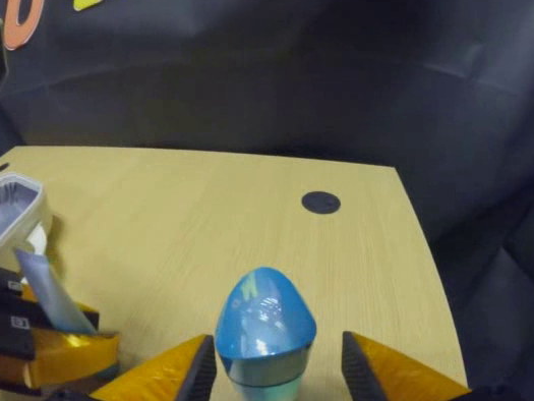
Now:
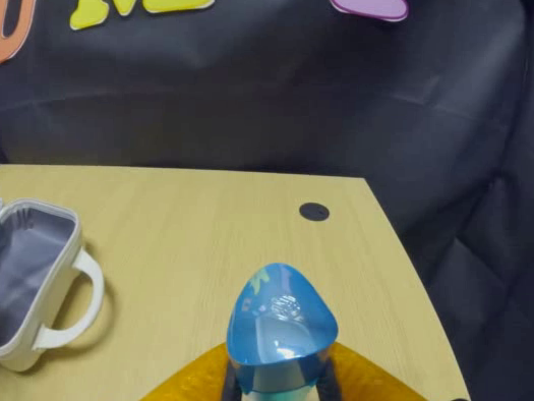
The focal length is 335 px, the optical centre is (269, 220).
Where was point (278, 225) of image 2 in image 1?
[275, 216]
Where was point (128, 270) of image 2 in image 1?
[82, 253]
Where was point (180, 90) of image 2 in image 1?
[179, 63]
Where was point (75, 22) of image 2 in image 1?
[78, 4]
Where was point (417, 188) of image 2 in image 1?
[462, 180]
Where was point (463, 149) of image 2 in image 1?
[513, 135]
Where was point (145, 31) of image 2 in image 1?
[142, 3]
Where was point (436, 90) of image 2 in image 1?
[477, 60]
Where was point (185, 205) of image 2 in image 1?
[171, 186]
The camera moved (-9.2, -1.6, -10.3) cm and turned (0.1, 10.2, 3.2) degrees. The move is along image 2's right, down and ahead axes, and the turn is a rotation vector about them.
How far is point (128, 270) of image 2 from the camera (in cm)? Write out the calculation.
Same point in image 1: (82, 253)
Lens distortion: too large to triangulate
Depth ≈ 41.1 cm
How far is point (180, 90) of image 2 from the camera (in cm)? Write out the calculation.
Same point in image 1: (179, 63)
Lens distortion: too large to triangulate
Depth ≈ 57.8 cm
